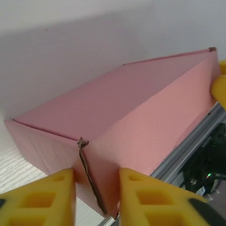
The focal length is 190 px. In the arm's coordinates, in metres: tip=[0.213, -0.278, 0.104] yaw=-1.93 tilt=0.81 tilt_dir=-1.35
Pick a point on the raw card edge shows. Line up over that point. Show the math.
Raw card edge shows: pixel (97, 196)
Where the gripper would land: (92, 179)
Error right in the picture ≈ -0.005 m (measured parallel to the ground, though from here the point appears right of the landing spot)
Error up in the picture ≈ -0.003 m
Picture right, in the arm's axes = (cos(yaw), sin(yaw)) = (cos(-1.93), sin(-1.93)) = (-0.352, -0.936)
Picture up, in the arm's axes = (-sin(yaw), cos(yaw)) = (0.936, -0.352)
Move = error right × picture right + error up × picture up = -0.005 × (-0.352, -0.936) + (-0.003) × (0.936, -0.352) = (-0.001, 0.006) m
Target = tip + move = (0.213, -0.278) + (-0.001, 0.006) = (0.212, -0.272) m
Length of the move = √((-0.001)² + 0.006²) = 0.006 m
Lined up already (within 0.02 m)? 0.006 < 0.02, so yes
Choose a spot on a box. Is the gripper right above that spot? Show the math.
Box: pixel (129, 102)
Where the gripper would land: (92, 179)
Error right in the picture ≈ 0.025 m
Error up in the picture ≈ 0.037 m
Picture right, in the arm's axes = (cos(yaw), sin(yaw)) = (cos(-1.93), sin(-1.93)) = (-0.352, -0.936)
Picture up, in the arm's axes = (-sin(yaw), cos(yaw)) = (0.936, -0.352)
Move = error right × picture right + error up × picture up = 0.025 × (-0.352, -0.936) + 0.037 × (0.936, -0.352) = (0.026, -0.036) m
Target = tip + move = (0.213, -0.278) + (0.026, -0.036) = (0.239, -0.314) m
Length of the move = √(0.026² + (-0.036)²) = 0.044 m
Lined up (within 0.02 m)? 0.044 ≥ 0.02, so no
